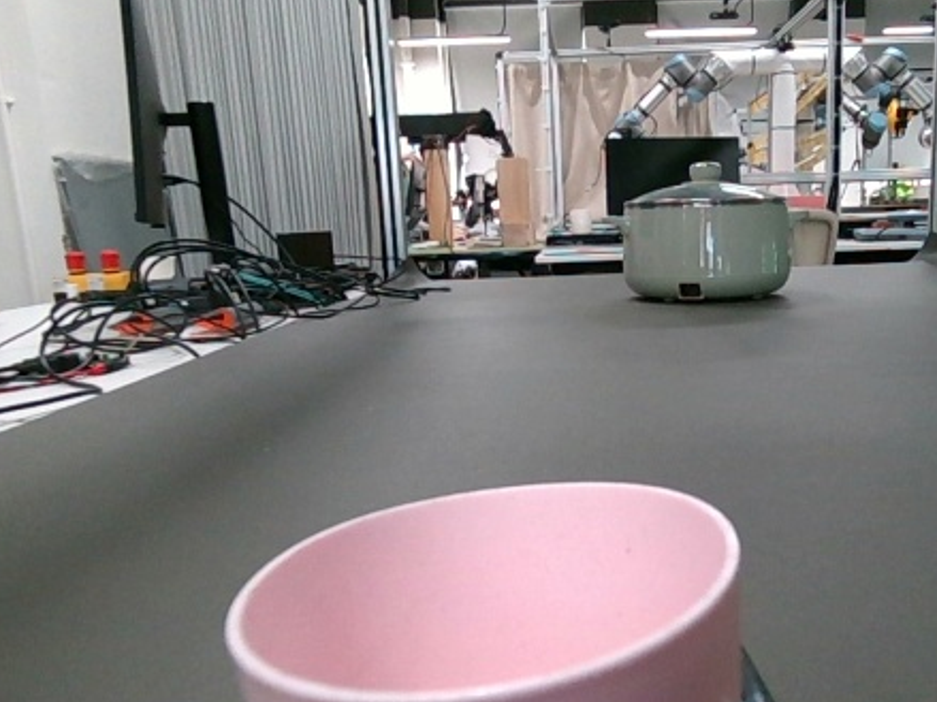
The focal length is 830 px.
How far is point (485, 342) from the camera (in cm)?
88.6
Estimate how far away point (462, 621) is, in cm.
15.4
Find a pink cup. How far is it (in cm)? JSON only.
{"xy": [406, 698], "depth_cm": 9.1}
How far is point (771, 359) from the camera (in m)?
0.721
